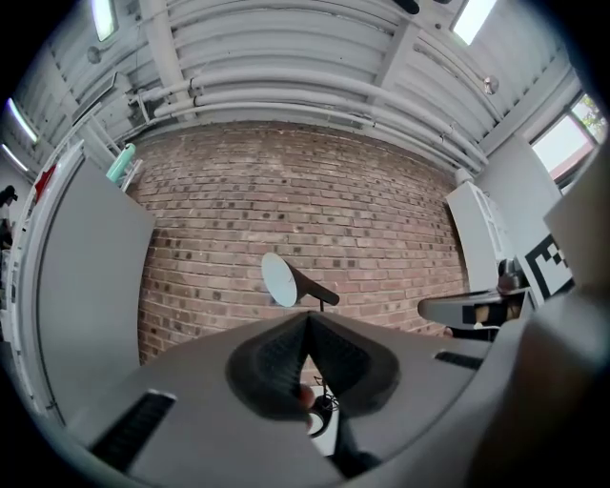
I need to know which of pixel (208, 293) and pixel (333, 238) is farther from the camera. pixel (333, 238)
Report the depth difference of pixel (269, 156) with respect to pixel (277, 312). Use centimeters. Number only. 27.2
What depth would a depth sensor at the camera report for pixel (370, 298)? Use centimeters. Number only. 65.1
What's the distance from my viewpoint to pixel (329, 150)? Use centimeters. Number only. 95.8
How far from the camera would you say pixel (184, 221) is? Use centimeters. Number only. 63.6
Using depth, how far is pixel (184, 221) from pixel (370, 298)? Use centimeters. Number only. 104.5
